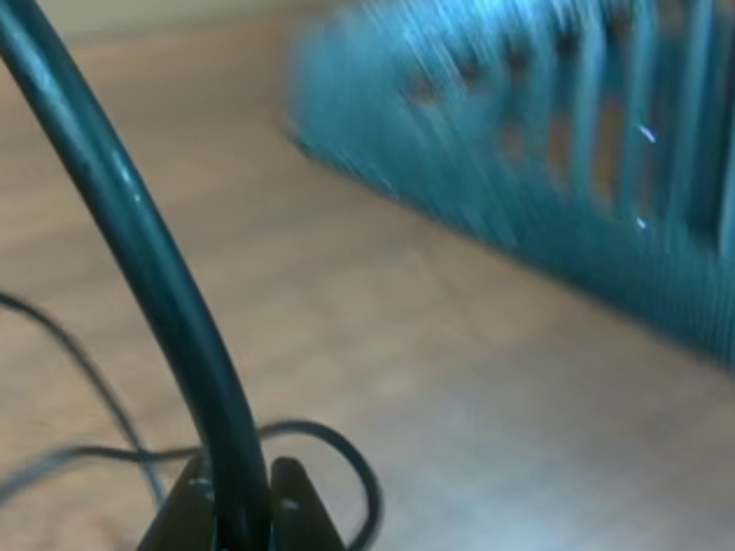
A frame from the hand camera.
> Tell me how far into the scene the spot at pixel (505,451) sits, measured from the camera.
[1] 117.4 cm
[2] 51.9 cm
[3] 176.4 cm
[4] 78.1 cm
[2]
> Which is at a greater distance from the camera, the spot at pixel (50,241) or the spot at pixel (502,351)?
[1] the spot at pixel (50,241)
[2] the spot at pixel (502,351)
[2]
> How far apart are the spot at pixel (253,507) and the spot at pixel (502,351) in real space, point to point?
[1] 94.6 cm
[2] 50.0 cm
[2]
> How far does the spot at pixel (474,316) lie from the point of view of this shot?
[1] 33.5 cm
[2] 57.6 cm
[3] 99.2 cm
[4] 19.5 cm
[2]
> depth from camera for the spot at pixel (36,148)
[1] 52.9 cm
[2] 33.6 cm
[1]
> Estimate depth: the spot at pixel (479,442).
[1] 109.4 cm
[2] 51.6 cm
[2]
> Roughly how far is the spot at pixel (36,148) from the spot at pixel (50,241) in the actual scene?
[1] 1.9 cm
[2] 5.3 cm
[3] 8.7 cm
[4] 3.2 cm
[3]
